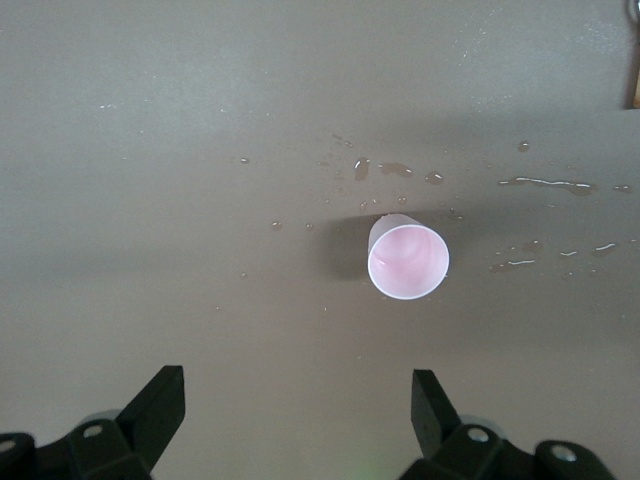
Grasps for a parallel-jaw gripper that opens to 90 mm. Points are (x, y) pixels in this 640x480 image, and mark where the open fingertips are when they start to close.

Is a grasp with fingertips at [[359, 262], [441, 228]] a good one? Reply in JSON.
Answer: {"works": true}

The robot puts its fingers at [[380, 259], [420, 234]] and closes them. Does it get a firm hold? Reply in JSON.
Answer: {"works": false, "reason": "too_narrow"}

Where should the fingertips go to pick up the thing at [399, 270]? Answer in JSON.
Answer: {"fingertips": [[362, 266], [439, 227]]}

